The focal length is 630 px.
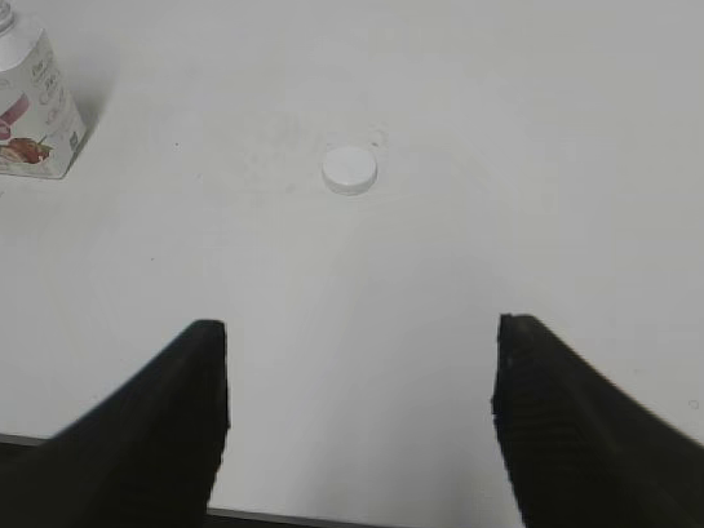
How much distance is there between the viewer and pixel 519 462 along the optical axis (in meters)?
0.11

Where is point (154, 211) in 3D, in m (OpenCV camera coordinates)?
(-0.126, -0.034, 0.408)

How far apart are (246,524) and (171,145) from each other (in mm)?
250

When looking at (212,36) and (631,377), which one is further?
(212,36)

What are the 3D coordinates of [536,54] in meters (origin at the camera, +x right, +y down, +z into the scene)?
(0.147, -0.167, 0.495)

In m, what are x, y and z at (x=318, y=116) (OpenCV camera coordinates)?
(-0.024, -0.107, 0.457)

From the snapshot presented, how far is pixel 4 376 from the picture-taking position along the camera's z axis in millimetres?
347

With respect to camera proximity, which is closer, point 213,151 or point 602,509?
point 602,509

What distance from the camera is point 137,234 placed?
1.307ft

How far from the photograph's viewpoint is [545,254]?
1.287 feet

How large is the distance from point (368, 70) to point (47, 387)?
309 mm

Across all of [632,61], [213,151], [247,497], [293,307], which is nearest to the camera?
[247,497]

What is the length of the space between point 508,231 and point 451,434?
0.14m

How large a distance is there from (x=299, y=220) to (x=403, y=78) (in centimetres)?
15.5

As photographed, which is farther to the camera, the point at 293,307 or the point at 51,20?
the point at 51,20

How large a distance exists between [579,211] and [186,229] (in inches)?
9.97

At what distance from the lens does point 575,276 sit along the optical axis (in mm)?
384

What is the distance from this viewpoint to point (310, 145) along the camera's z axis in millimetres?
442

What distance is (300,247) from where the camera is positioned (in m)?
0.40

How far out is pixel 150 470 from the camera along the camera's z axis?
83mm

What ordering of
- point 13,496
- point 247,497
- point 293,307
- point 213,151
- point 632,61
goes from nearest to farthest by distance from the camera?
1. point 13,496
2. point 247,497
3. point 293,307
4. point 213,151
5. point 632,61

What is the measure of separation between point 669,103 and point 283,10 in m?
0.31

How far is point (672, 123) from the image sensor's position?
0.46m
